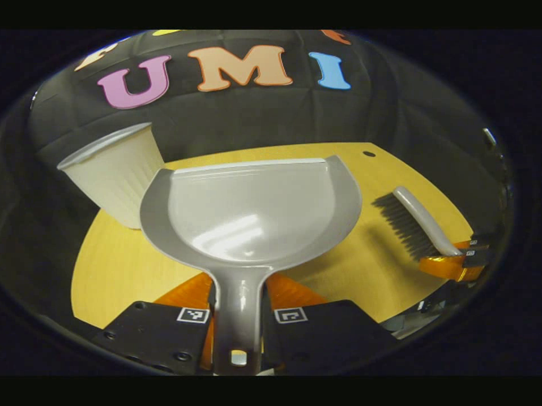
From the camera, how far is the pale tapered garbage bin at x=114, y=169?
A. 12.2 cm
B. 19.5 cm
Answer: B. 19.5 cm
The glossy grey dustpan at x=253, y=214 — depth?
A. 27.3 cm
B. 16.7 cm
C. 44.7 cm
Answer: B. 16.7 cm
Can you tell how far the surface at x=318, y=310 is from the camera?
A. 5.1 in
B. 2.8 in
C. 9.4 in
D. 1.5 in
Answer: B. 2.8 in
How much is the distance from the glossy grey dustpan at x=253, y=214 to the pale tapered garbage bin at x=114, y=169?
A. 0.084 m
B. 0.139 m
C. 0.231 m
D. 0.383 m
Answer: C. 0.231 m
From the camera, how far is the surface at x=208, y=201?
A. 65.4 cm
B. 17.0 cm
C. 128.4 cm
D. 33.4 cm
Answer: B. 17.0 cm
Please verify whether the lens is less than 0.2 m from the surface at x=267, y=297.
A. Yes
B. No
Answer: A. Yes
